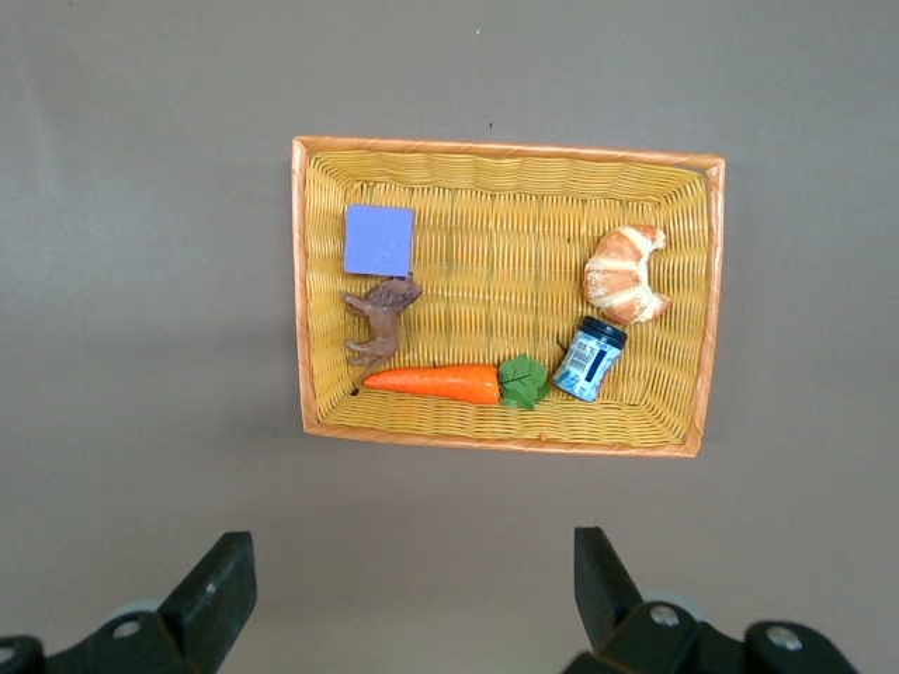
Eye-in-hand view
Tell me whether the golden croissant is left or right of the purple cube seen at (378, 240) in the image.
Right.
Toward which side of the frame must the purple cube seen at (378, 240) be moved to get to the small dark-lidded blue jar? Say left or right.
Right.
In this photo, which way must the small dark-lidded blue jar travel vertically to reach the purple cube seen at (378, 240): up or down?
Up.
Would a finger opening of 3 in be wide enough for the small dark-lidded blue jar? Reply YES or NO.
YES.
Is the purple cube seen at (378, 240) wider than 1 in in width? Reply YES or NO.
YES.
